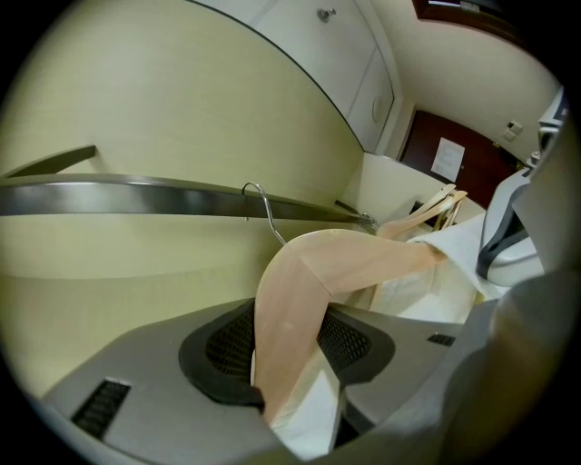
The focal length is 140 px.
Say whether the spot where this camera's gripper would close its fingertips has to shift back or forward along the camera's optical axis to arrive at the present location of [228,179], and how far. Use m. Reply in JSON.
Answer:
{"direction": "forward", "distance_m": 0.151}

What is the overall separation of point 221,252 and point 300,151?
0.34 m

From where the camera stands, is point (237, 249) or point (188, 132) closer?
point (188, 132)

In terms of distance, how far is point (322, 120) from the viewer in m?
0.32

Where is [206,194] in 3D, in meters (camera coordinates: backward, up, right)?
(-0.078, 0.023, -0.051)

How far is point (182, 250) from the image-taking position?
0.27m

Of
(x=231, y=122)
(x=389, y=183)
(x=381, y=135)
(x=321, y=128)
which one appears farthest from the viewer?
(x=381, y=135)

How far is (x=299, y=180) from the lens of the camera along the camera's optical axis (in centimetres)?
39.2

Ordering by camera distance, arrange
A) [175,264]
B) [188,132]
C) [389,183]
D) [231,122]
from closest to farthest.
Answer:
[188,132], [231,122], [175,264], [389,183]

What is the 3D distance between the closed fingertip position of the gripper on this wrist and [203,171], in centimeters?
25.7

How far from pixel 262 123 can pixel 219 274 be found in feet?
1.28

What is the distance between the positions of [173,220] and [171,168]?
0.10 meters

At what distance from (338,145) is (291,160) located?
0.21 metres

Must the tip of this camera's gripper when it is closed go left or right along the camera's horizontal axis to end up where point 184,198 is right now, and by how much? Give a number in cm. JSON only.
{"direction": "left", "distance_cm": 6.9}

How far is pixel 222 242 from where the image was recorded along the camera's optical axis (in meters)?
0.33

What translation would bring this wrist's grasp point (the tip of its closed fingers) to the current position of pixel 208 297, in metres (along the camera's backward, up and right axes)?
(-0.173, -0.105, -0.196)

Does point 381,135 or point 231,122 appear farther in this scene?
point 381,135

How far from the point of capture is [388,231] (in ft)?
1.07

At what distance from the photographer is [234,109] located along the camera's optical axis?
7.46 inches

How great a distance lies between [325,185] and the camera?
0.49 metres

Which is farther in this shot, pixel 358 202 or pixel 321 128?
pixel 358 202

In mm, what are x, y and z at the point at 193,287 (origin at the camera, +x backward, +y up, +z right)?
(-286, -138, -230)

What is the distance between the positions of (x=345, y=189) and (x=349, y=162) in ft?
0.45

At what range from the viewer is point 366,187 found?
0.56 meters

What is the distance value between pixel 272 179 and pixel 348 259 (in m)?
0.30

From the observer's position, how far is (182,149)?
177mm

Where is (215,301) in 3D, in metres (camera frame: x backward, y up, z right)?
(-0.284, -0.166, -0.170)
